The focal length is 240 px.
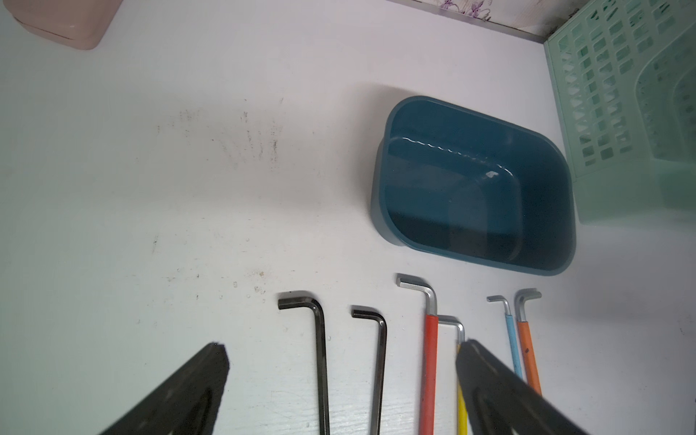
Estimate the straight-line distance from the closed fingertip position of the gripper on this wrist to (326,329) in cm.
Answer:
18.4

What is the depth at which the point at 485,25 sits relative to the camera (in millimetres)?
451

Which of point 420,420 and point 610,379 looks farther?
point 610,379

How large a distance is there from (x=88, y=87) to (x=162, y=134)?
0.088 metres

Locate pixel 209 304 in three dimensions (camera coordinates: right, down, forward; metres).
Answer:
(-0.135, 0.085, 0.246)

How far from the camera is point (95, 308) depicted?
226mm

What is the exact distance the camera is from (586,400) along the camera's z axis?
317 millimetres

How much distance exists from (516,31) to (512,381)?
0.619 metres

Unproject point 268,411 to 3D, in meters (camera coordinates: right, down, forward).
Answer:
(-0.074, 0.181, 0.239)

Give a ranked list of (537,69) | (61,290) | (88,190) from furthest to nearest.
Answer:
(537,69) → (88,190) → (61,290)

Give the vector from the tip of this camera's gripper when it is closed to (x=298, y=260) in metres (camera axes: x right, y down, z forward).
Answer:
(-0.051, -0.002, 0.179)

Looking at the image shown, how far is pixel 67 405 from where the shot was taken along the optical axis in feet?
0.683

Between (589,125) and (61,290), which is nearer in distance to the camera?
(61,290)

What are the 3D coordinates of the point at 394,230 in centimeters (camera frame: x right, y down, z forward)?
(4.9, 1.4, 23.6)

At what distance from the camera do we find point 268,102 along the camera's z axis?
1.001 ft

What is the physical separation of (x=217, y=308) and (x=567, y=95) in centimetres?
59.9

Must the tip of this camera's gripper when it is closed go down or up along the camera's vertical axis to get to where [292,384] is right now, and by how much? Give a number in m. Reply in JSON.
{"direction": "down", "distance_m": 0.111}

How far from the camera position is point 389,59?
36.1 centimetres

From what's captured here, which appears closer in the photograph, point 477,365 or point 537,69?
point 477,365

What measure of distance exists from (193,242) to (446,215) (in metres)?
0.303

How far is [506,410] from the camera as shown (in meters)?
0.070

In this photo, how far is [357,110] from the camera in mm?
331

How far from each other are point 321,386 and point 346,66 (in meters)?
0.371

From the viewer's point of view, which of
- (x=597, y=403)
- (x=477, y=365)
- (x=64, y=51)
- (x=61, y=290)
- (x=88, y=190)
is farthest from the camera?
(x=597, y=403)

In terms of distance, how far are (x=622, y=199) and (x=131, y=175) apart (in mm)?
611

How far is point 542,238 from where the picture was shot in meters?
0.316

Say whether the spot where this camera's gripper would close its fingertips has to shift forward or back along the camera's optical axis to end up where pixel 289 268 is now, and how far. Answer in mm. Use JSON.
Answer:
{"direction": "forward", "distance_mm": 175}
